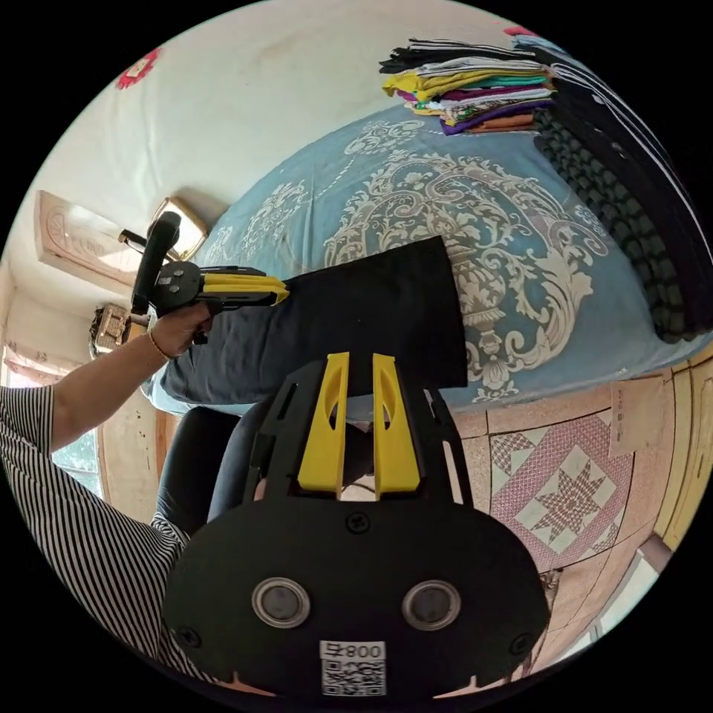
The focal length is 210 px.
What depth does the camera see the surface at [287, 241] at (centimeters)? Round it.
46 centimeters
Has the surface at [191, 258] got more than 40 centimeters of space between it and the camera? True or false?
true
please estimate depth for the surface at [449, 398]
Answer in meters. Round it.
0.26 meters
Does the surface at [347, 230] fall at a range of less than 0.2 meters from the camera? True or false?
false
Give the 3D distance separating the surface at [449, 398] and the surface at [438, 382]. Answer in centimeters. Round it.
5 centimeters
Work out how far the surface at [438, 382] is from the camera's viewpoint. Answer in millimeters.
230 millimeters
